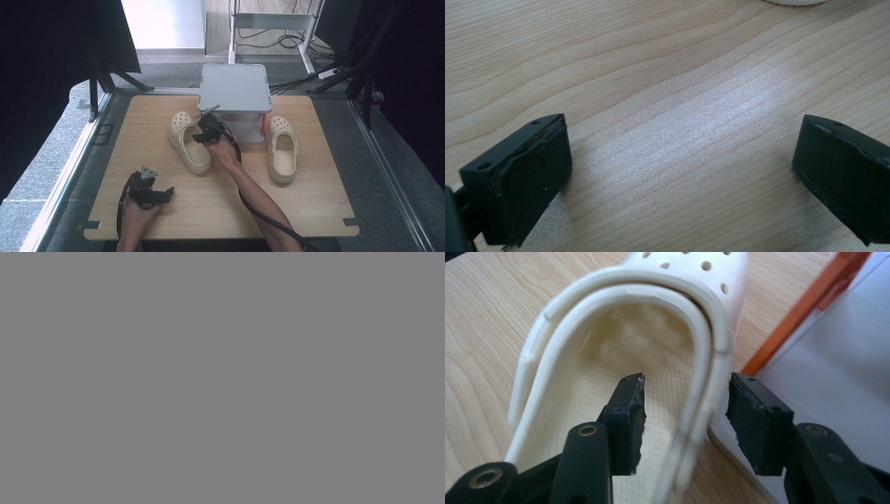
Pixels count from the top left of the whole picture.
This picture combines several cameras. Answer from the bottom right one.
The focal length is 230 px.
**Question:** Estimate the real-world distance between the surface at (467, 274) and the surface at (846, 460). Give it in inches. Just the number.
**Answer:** 13.4

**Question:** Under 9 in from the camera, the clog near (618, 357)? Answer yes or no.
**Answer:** yes

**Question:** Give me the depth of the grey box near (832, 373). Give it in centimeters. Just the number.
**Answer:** 16.3

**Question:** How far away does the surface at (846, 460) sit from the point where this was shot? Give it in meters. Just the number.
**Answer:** 0.056

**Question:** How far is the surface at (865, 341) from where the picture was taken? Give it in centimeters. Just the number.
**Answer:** 17.2

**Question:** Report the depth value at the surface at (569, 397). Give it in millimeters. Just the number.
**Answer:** 139

